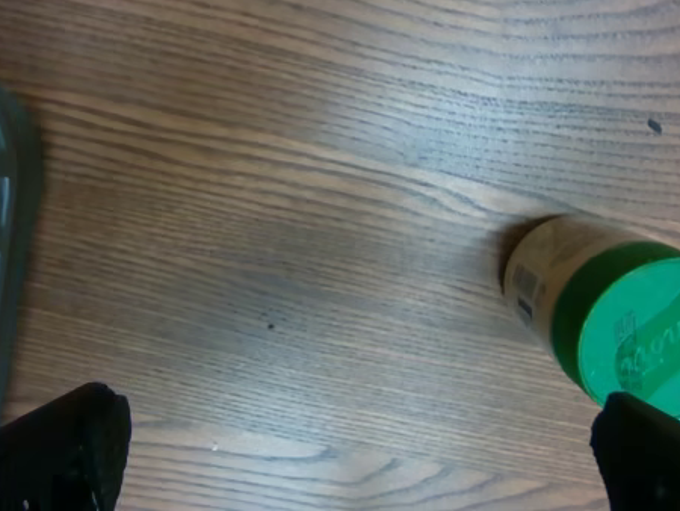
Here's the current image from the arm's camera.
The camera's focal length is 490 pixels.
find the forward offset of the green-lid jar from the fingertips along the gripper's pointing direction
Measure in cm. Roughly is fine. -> Approximately 8cm
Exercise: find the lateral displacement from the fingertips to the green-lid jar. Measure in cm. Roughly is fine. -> 10cm right
